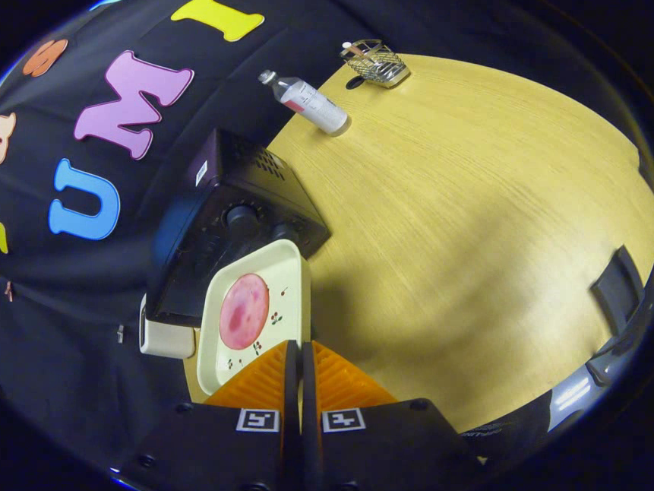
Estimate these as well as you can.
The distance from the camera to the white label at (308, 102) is 35.1 centimetres.
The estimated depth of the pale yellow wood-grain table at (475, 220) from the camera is 23.0 centimetres.
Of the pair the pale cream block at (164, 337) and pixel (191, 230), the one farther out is the pale cream block at (164, 337).
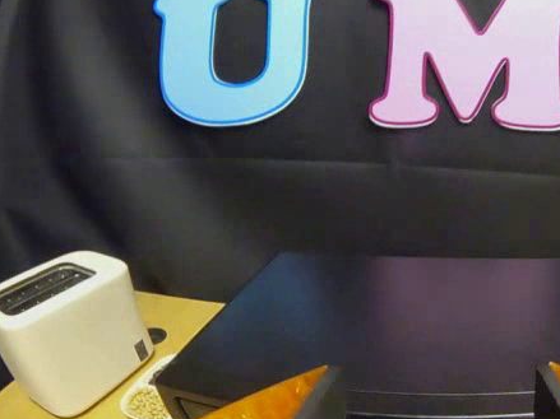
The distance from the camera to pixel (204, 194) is 75.2 centimetres.
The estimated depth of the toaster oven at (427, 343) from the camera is 22.6 centimetres.
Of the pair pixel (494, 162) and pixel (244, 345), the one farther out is pixel (494, 162).
